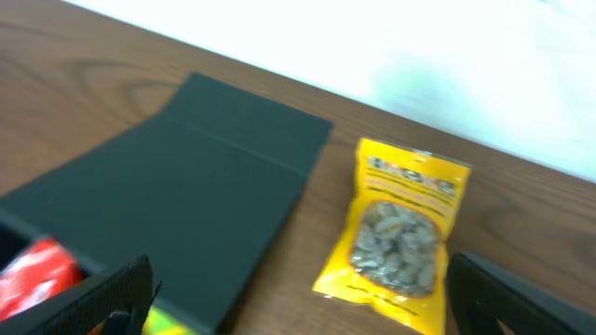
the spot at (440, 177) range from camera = 0.31 m.
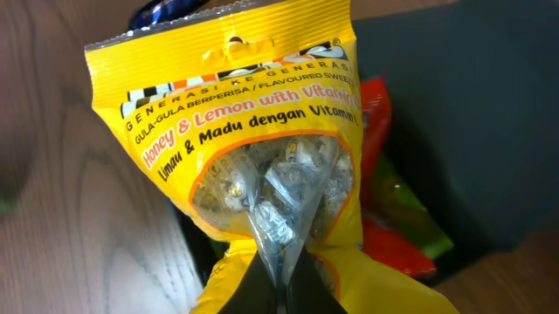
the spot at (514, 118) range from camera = 0.23 m.
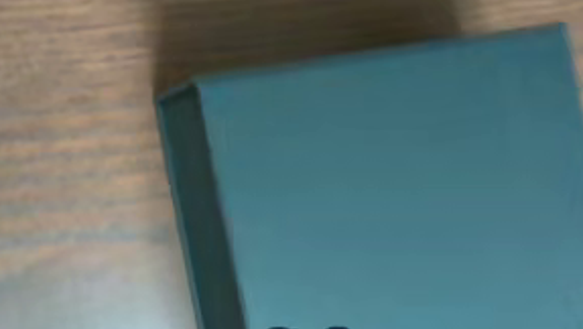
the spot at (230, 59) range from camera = 0.35 m.
